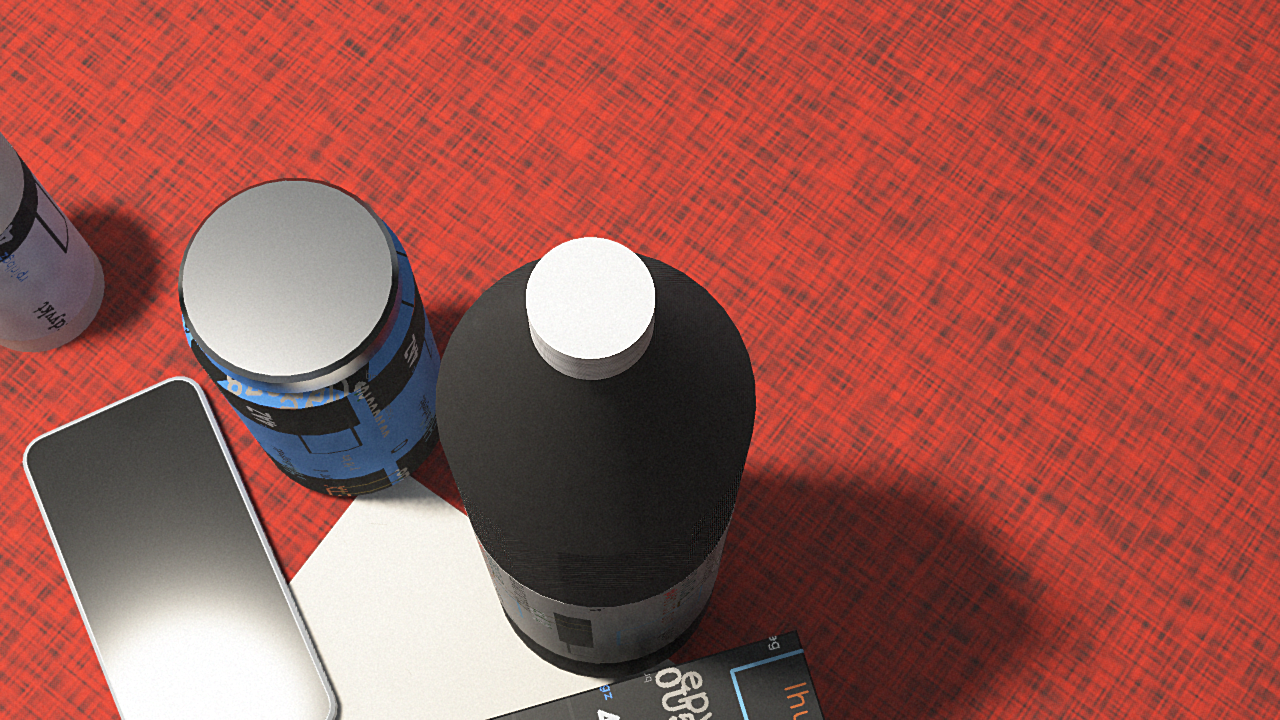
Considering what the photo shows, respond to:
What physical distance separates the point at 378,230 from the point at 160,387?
0.177 metres

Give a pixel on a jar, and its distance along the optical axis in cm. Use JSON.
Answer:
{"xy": [314, 333], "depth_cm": 57.3}

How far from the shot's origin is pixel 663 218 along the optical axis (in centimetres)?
74.9

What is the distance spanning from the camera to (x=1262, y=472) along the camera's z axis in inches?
28.16

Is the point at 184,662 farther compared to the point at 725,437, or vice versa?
the point at 184,662

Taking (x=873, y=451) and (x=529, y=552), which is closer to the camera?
(x=529, y=552)

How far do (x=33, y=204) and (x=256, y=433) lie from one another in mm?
119

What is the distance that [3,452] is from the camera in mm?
714

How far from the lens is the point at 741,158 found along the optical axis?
2.486 feet

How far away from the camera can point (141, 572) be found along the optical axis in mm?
689

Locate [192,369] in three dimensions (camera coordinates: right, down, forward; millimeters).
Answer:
(-186, 4, 726)

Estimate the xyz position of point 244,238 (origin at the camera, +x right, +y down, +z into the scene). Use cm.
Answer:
(-13.2, -4.1, 58.3)

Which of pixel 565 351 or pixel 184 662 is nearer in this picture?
pixel 565 351

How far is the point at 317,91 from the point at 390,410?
201 millimetres

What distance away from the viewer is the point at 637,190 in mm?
753

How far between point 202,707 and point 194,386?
0.427 feet

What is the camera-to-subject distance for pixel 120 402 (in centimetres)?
71.1

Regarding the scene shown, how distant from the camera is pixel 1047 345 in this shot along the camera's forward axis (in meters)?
0.732
